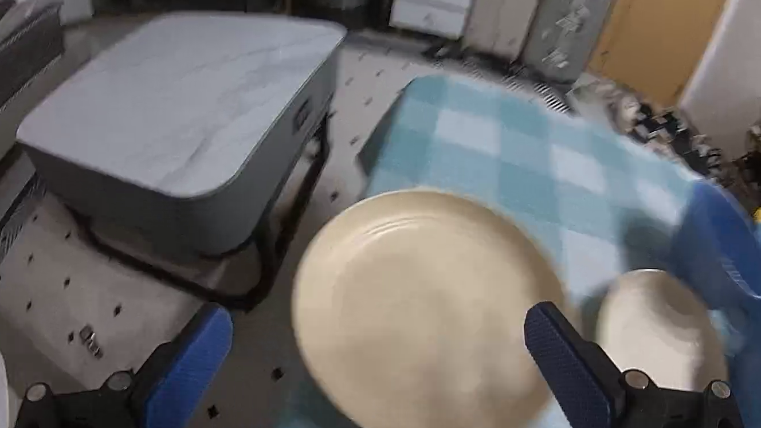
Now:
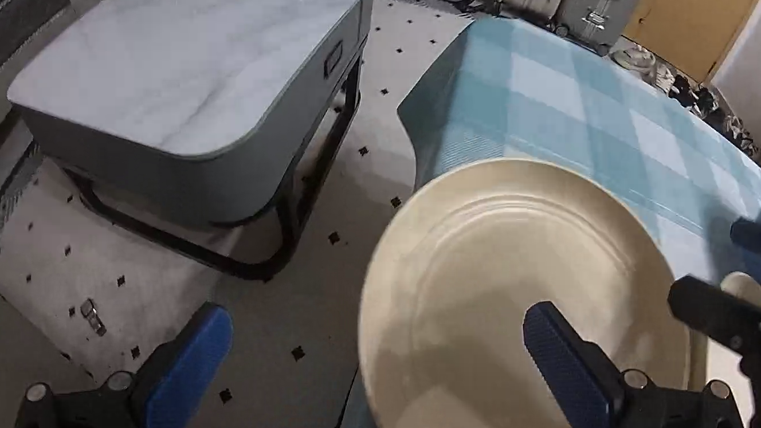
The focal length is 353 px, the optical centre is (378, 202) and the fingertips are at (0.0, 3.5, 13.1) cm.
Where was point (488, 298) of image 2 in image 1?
[397, 303]
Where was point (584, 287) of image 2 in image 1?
[484, 293]
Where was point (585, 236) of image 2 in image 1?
[482, 251]
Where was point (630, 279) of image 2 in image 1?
[526, 286]
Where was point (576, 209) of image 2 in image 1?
[473, 228]
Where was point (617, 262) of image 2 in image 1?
[513, 271]
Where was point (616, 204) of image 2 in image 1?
[507, 222]
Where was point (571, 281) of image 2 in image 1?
[471, 289]
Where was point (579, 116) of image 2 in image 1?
[495, 153]
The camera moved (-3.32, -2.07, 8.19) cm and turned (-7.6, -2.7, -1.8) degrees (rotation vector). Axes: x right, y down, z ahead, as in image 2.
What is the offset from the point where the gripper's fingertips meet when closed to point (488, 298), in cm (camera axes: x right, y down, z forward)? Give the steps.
Same point in image 1: (397, 303)
Lens distortion: too large to triangulate
Depth by eye ≈ 16.6 cm
Right of the camera ≈ 5.5 cm
Down from the camera ≈ 4.8 cm
From the fingertips = (right, down, depth) − fingertips = (5.5, 4.8, 16.6) − (0.0, 3.5, 13.1) = (5.5, 1.3, 3.5) cm
Would the fingertips close on that exact spot? no
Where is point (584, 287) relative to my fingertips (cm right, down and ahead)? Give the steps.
Same point in image 1: (484, 293)
Lens distortion: too large to triangulate
Depth by eye ≈ 17.8 cm
Right of the camera ≈ 12.1 cm
Down from the camera ≈ 5.0 cm
From the fingertips = (right, down, depth) − fingertips = (12.1, 5.0, 17.8) − (0.0, 3.5, 13.1) = (12.1, 1.5, 4.7) cm
Would the fingertips close on that exact spot? no
